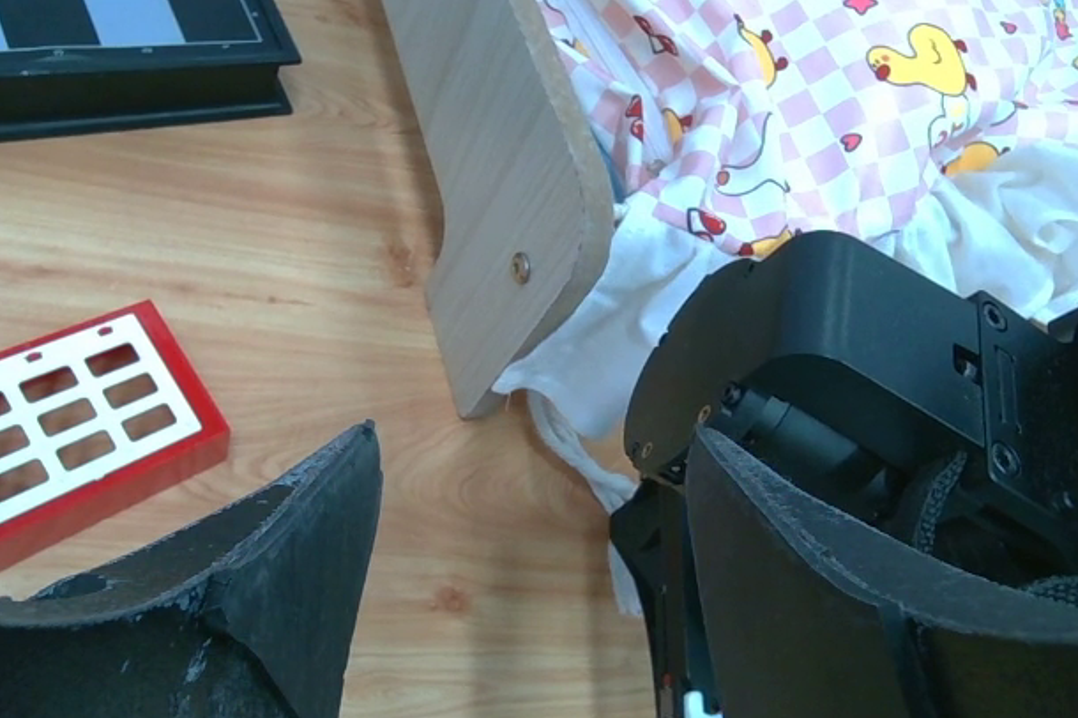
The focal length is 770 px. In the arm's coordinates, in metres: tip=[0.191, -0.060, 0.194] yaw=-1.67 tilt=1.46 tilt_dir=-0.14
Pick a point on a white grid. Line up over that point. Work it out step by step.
White grid: pixel (76, 347)
Where the gripper would land: (357, 634)
Gap right in the picture ≈ -0.119 m
Gap up in the picture ≈ 0.083 m
Picture right, in the arm's axes = (cos(yaw), sin(yaw)) = (cos(-1.67), sin(-1.67)) = (-0.099, -0.995)
Picture up, in the arm's axes = (-sin(yaw), cos(yaw)) = (0.995, -0.099)
Move = gap right · picture right + gap up · picture up = -0.119 · (-0.099, -0.995) + 0.083 · (0.995, -0.099) = (0.094, 0.110) m
Goal = tip + move = (0.191, -0.060) + (0.094, 0.110) = (0.285, 0.050) m
Distance to move = √(0.094² + 0.110²) = 0.145 m
Lined up before moving (within 0.02 m)? 0.145 ≥ 0.02, so no
